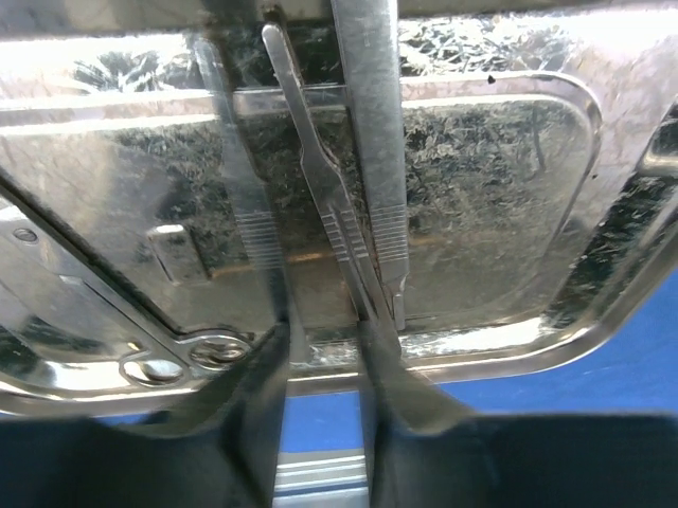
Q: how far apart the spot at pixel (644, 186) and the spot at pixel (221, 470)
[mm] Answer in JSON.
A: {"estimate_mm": 128}
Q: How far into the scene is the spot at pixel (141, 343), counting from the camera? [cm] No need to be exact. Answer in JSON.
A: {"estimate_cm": 15}
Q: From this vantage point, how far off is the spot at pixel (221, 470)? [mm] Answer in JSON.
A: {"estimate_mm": 66}
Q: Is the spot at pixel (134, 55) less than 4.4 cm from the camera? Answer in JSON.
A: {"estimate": false}
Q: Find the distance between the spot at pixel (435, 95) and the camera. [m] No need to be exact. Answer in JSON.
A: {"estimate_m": 0.09}
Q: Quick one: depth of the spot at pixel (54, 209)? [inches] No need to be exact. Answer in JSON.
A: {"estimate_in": 4}
